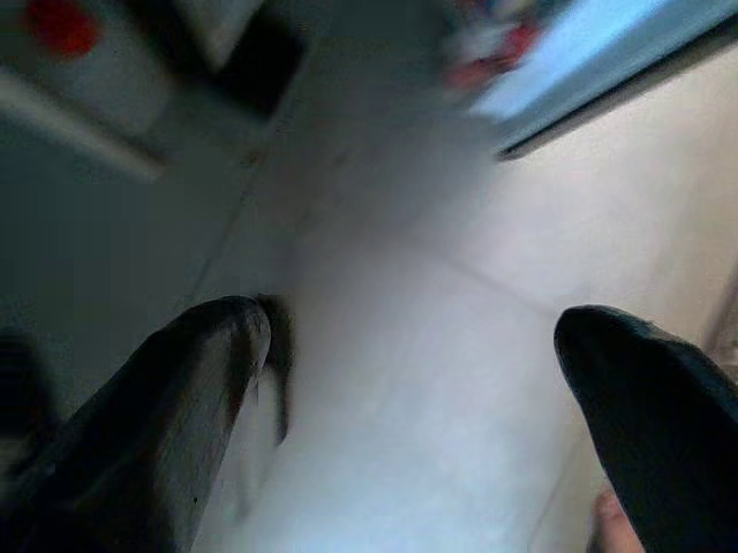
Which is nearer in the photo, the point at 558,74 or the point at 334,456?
the point at 558,74

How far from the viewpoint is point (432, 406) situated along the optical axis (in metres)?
0.65

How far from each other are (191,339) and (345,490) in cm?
65.5

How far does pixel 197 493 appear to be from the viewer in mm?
72

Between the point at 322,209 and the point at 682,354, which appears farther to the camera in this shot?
the point at 322,209

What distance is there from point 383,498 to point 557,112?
0.55 meters

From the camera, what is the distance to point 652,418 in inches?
2.77

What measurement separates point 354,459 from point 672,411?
0.64 m

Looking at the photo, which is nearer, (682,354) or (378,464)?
(682,354)

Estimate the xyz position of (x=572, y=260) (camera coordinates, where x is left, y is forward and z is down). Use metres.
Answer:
(-0.284, 0.648, -0.015)

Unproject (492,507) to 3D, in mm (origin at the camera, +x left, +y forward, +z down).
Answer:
(-181, 678, 346)

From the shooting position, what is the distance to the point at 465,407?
65.4 cm

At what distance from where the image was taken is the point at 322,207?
0.63 metres

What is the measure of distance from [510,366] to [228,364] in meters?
0.62

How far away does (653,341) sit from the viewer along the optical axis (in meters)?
0.07

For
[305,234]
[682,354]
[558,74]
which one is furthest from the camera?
[305,234]

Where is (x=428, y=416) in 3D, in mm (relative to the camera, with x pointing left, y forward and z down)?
(-83, 654, 204)

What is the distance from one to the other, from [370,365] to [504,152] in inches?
13.60

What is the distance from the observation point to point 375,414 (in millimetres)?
650

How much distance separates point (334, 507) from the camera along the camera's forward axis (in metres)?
0.66

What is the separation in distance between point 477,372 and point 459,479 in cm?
16.1

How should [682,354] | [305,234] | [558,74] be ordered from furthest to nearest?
[305,234], [558,74], [682,354]

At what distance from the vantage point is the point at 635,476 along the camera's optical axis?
7.5 cm
